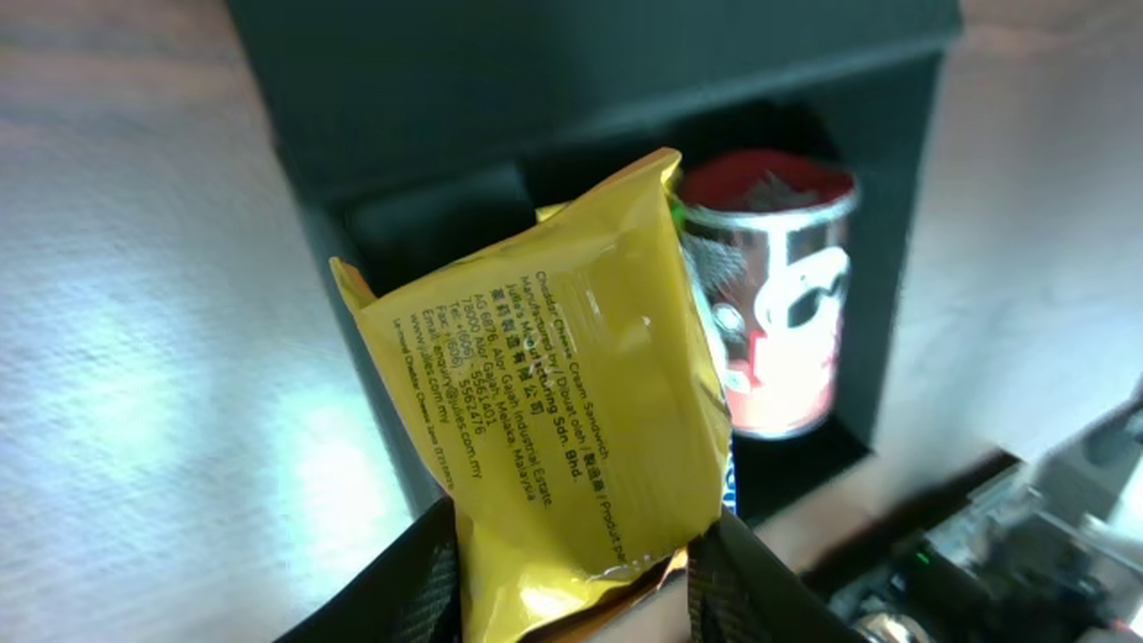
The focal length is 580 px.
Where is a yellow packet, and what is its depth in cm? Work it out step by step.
Position in the image: (563, 402)
Edges: (418, 452), (709, 356)
Size in pixels = sqrt((709 - 418)^2 + (452 - 356)^2) = 306 px
Real size ≈ 4.5 cm
Depth = focal length * real size / size in pixels = 580 * 4.5 / 306 = 8.5 cm
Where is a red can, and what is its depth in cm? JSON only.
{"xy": [770, 293], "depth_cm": 21.9}
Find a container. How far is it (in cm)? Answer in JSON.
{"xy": [590, 81], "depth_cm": 13.5}
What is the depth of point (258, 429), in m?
0.202
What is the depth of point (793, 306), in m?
0.221
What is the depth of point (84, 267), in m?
0.159
